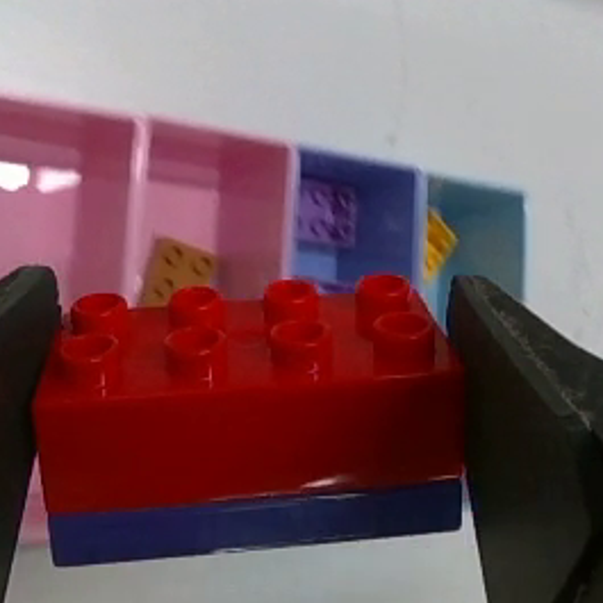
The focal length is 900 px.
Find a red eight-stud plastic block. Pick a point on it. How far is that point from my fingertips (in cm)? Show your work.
Where the fingertips would meet: pixel (251, 293), depth: about 14.9 cm
Red eight-stud plastic block: pixel (201, 399), depth: about 13.0 cm
Forward = object depth - fingertip depth = 13.0 - 14.9 = -1.9 cm
Right of the fingertips: about -0.7 cm
Down from the fingertips: about 1.3 cm
Straight-line distance = sqrt(forward^2 + right^2 + down^2) = sqrt((-1.9)^2 + (-0.7)^2 + 1.3^2) = 2.4 cm
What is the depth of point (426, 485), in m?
0.14
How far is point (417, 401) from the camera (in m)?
0.13
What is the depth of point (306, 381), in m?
0.13
